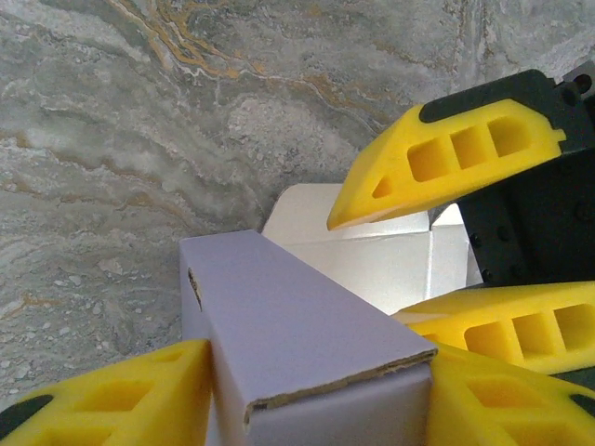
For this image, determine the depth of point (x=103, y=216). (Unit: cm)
16.8
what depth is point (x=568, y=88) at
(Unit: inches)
4.1
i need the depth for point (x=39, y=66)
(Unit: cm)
14.9
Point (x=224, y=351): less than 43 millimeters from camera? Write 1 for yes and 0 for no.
0
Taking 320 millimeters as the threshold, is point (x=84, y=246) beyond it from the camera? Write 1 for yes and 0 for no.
0
